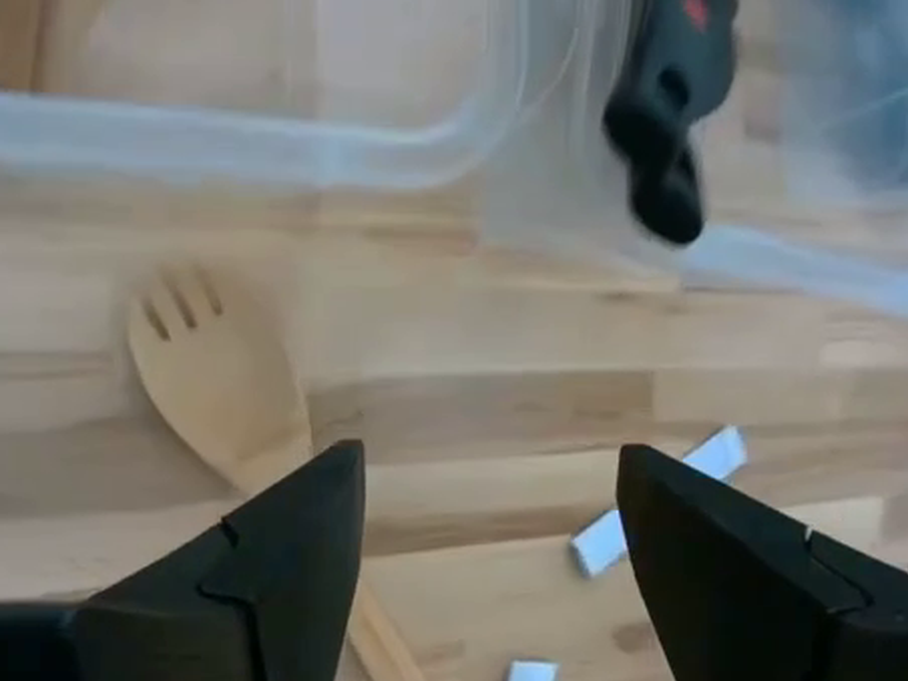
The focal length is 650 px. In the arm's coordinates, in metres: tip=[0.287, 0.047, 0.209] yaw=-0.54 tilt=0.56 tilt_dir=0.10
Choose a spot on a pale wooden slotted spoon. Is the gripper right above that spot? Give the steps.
Pale wooden slotted spoon: at (213, 372)
Where the gripper would land: (252, 398)
Error right in the image ≈ -0.017 m
Error up in the image ≈ 0.012 m
Image right, in the arm's axes = (cos(yaw), sin(yaw)) = (cos(-0.54), sin(-0.54)) = (0.858, -0.514)
Image up, in the arm's axes = (-sin(yaw), cos(yaw)) = (0.514, 0.858)
Move = error right × image right + error up × image up = -0.017 × (0.858, -0.514) + 0.012 × (0.514, 0.858) = (-0.008, 0.019) m
New position = tip + move = (0.287, 0.047) + (-0.008, 0.019) = (0.279, 0.066) m
Distance to move = √((-0.008)² + 0.019²) = 0.021 m
Lined up (within 0.02 m)? 0.021 ≥ 0.02, so no
